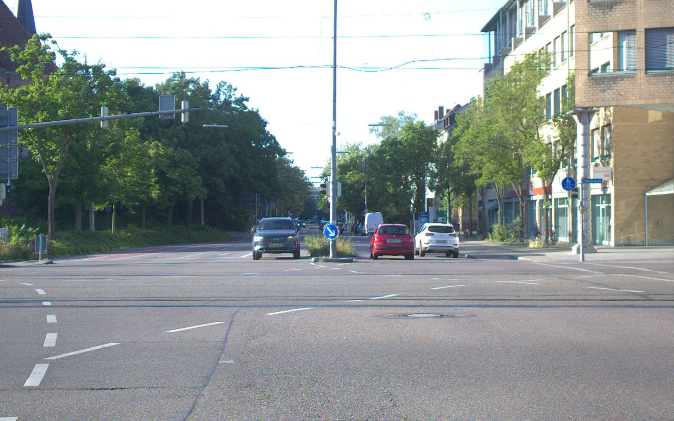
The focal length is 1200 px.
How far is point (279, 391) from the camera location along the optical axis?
9710 mm

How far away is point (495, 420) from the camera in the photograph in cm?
835

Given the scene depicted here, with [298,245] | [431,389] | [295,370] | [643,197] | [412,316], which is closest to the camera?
[431,389]

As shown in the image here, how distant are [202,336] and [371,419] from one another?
19.3 ft

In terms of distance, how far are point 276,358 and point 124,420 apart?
12.0 feet

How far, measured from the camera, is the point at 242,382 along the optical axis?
33.8 ft

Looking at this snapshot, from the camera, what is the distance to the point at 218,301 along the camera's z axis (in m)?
19.9

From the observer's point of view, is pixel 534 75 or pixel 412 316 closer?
pixel 412 316

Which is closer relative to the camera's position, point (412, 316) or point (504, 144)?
point (412, 316)

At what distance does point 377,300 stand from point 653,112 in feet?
162

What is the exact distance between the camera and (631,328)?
14.9 m

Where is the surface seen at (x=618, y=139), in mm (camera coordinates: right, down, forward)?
(16164, -3777, 68521)

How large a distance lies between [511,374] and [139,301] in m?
10.7

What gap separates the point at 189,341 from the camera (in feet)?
44.9

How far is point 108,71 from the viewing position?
68.0 m

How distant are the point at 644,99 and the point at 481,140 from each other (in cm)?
2172

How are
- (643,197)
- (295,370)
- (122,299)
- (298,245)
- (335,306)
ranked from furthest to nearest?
(643,197) → (298,245) → (122,299) → (335,306) → (295,370)

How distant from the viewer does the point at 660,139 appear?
217ft

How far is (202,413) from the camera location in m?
8.74

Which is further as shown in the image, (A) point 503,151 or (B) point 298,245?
(A) point 503,151

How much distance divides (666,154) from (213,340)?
56299mm

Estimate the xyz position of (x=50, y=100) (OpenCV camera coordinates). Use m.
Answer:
(-16.06, -5.92, 68.00)

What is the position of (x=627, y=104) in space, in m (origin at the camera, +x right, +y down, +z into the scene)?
(13.64, -4.74, 56.07)
